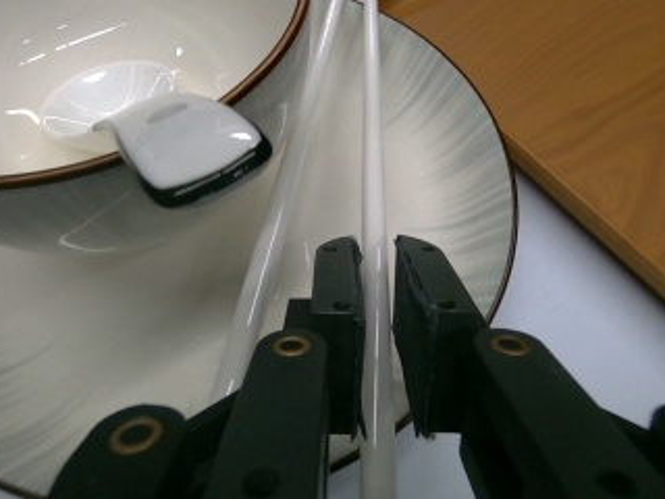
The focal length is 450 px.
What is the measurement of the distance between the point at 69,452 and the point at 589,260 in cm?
16.2

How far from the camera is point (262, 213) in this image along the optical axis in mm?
150

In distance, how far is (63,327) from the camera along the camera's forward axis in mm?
130

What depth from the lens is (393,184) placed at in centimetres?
15.6

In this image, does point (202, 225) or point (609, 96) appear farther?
point (609, 96)

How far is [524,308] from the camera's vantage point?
14.3cm

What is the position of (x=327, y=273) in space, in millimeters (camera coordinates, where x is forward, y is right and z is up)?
(88, -1, -5)

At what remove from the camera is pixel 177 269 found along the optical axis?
140mm

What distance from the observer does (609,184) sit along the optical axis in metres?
0.16

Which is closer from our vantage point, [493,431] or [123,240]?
[493,431]

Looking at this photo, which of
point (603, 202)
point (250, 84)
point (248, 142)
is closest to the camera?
point (248, 142)

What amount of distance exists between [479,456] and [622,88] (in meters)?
0.18

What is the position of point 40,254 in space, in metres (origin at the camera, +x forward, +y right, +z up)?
(0.140, -0.092, -0.002)

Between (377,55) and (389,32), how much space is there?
12mm

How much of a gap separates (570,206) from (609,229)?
0.047 feet

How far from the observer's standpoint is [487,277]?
0.12 m

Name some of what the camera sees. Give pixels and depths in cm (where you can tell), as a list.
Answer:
- chopstick [370,156]
- plate [439,146]: 15.3 cm
- spoon [183,146]: 6.0 cm

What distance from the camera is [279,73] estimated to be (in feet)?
0.30
